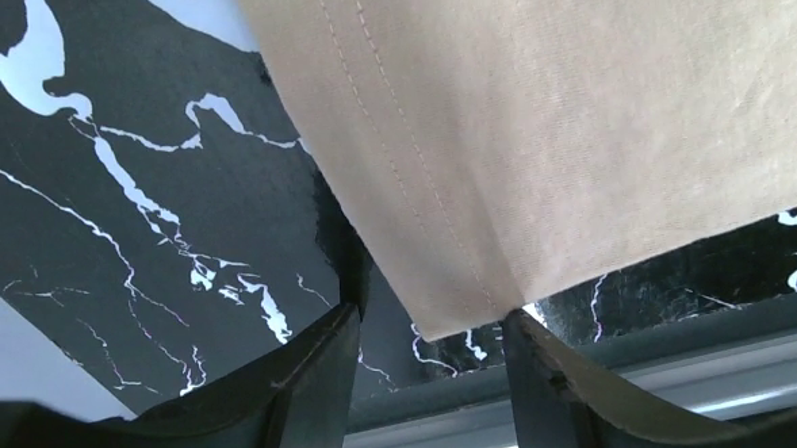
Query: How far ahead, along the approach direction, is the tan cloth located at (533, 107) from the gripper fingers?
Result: 0.6 in
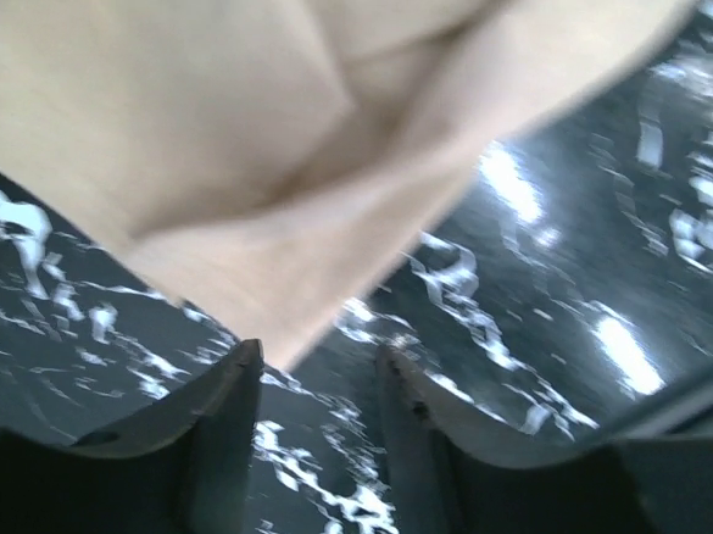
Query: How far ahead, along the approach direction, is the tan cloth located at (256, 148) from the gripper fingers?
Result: 4.0 in
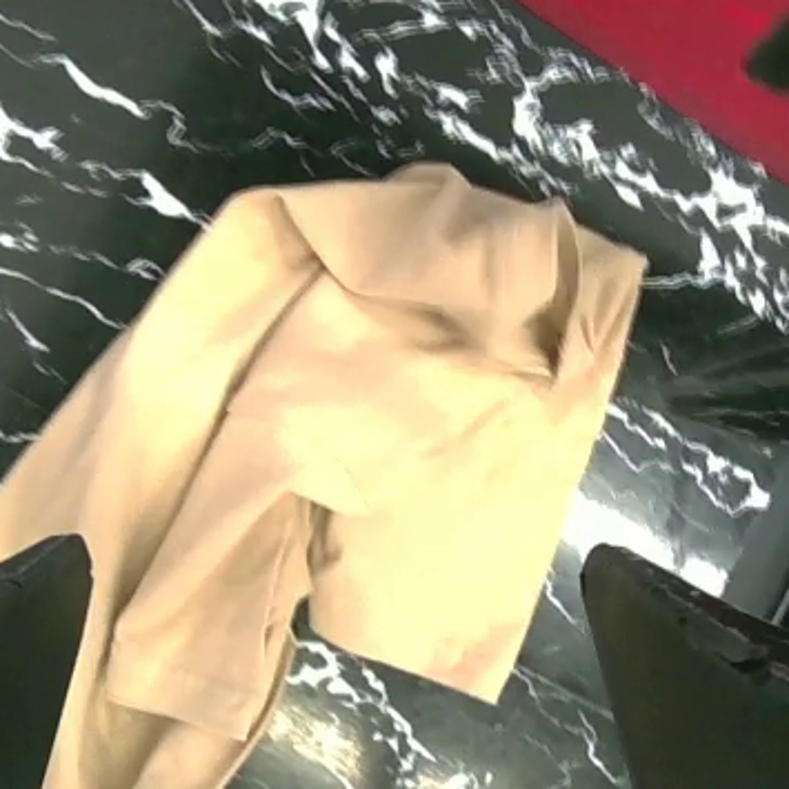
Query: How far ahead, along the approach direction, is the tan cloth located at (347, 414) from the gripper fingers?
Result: 7.5 in
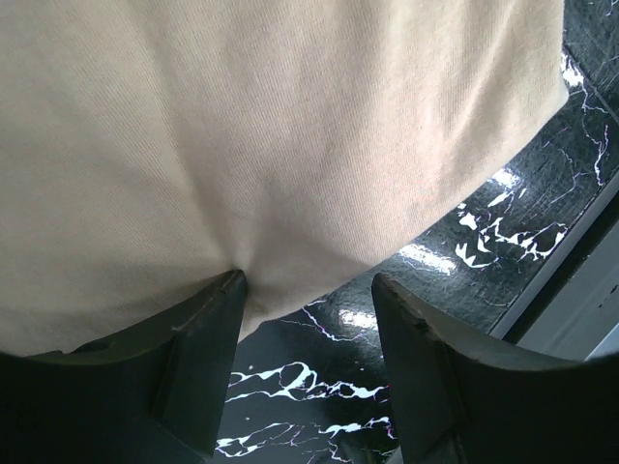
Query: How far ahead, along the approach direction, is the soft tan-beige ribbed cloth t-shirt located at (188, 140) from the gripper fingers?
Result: 0.4 in
